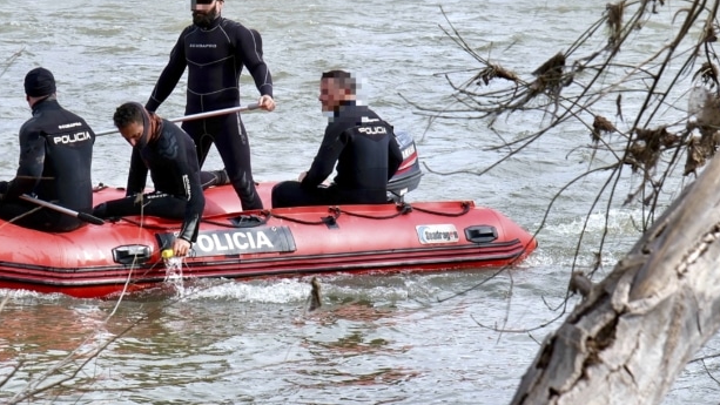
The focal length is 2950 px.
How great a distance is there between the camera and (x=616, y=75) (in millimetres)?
20973

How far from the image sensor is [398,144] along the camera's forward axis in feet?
60.5

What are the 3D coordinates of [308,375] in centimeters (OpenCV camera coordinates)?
(-26, 87, 1482)

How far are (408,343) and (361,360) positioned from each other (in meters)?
0.69

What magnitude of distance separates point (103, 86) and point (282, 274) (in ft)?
44.7

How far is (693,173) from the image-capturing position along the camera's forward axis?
6.40m

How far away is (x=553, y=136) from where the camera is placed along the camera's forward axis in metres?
28.2

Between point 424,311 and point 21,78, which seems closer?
point 424,311

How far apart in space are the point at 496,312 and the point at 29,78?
314cm

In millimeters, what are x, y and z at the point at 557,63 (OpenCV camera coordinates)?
(413, -290, 6176)

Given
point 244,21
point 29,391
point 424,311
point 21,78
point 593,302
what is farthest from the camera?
point 244,21

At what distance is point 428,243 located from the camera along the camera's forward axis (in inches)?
718

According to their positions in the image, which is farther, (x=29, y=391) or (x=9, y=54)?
(x=9, y=54)

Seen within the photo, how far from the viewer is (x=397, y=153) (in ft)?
59.9

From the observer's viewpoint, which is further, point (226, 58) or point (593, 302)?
point (226, 58)

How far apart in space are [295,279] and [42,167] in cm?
206

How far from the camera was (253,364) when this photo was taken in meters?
15.1

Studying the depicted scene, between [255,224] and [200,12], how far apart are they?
1.40 metres

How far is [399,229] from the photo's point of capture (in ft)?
59.3

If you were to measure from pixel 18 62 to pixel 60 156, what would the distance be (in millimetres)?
16840

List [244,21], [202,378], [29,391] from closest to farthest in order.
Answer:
[29,391] → [202,378] → [244,21]

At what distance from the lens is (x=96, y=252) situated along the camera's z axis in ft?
54.8

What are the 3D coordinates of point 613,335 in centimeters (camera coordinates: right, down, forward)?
(33, 17, 384)
